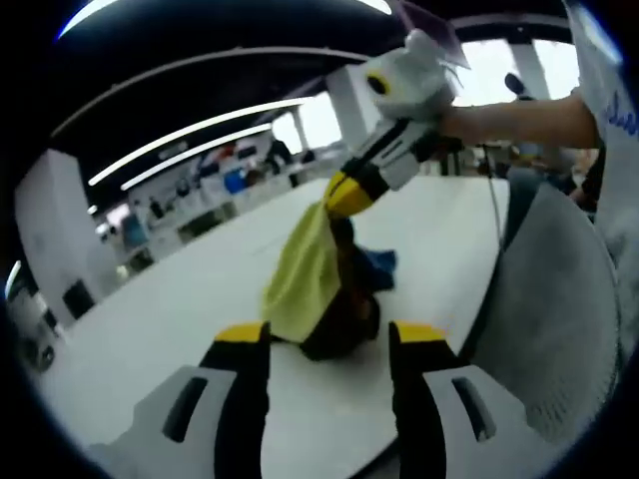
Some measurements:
Using depth, how far is the spot at (459, 224) from the spot at (191, 138)?

6.762m

Using depth, how far is the white table at pixel (180, 319) from the garment at pixel (318, 289)?

0.420m

Using depth, how far is the spot at (485, 129) from the spot at (350, 57)?

4.541m

Using depth, how far is the spot at (172, 231) from the spot at (386, 188)?

2.474m

